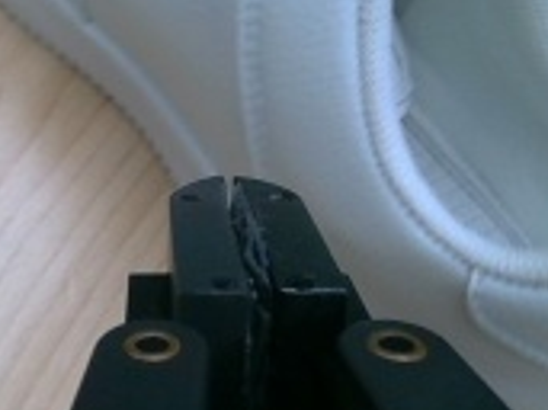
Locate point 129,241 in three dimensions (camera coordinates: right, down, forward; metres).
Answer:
(-0.041, 0.010, 0.192)

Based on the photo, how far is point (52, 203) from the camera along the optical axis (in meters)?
0.19

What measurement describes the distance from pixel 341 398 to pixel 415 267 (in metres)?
0.07

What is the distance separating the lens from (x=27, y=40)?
0.21m

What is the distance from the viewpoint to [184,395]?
0.07 metres

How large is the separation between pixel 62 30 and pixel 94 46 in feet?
0.04

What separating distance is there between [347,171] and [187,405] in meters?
0.09

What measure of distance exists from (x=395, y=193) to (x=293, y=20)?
43mm

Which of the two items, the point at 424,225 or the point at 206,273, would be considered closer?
the point at 206,273

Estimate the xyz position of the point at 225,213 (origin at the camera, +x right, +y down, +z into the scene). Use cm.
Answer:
(-0.8, 0.1, 10.7)

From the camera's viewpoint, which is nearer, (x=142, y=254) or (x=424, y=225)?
(x=424, y=225)

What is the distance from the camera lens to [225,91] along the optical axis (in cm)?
16.7

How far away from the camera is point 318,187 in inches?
6.11

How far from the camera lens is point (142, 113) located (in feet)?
0.66

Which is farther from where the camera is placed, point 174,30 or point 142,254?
point 142,254

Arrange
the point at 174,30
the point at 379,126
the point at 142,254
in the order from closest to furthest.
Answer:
1. the point at 379,126
2. the point at 174,30
3. the point at 142,254

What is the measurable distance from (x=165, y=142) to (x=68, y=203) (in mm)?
33

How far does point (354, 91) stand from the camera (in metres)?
0.15

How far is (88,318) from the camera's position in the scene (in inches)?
6.96

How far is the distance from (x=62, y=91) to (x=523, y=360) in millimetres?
144

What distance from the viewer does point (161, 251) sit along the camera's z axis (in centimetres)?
19.4

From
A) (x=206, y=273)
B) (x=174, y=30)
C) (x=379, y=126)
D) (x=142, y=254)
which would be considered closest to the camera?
(x=206, y=273)

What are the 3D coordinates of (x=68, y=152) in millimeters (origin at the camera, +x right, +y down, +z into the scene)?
(-60, -16, 198)
